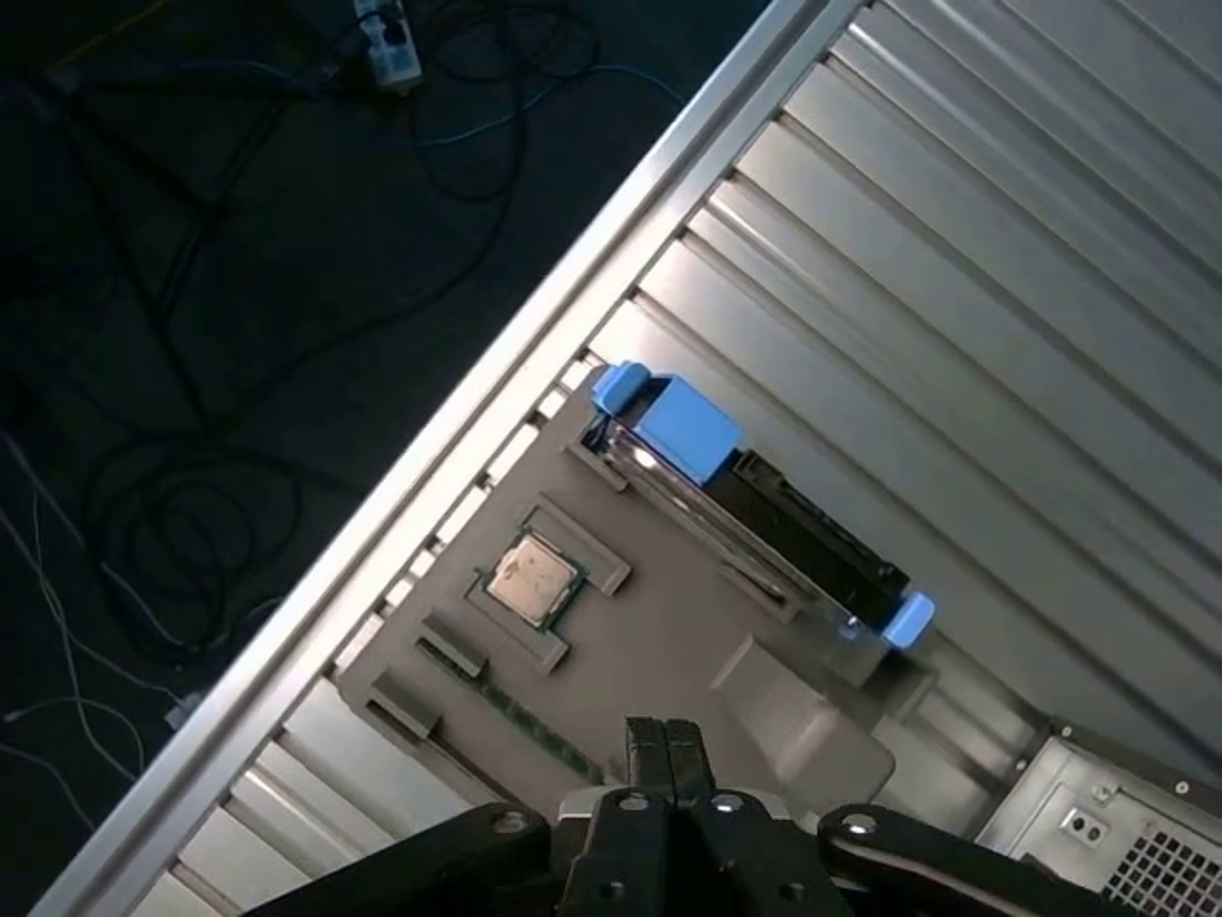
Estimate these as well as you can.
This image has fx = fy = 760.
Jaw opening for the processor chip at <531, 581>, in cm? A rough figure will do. 4
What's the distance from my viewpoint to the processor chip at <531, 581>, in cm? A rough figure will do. 35
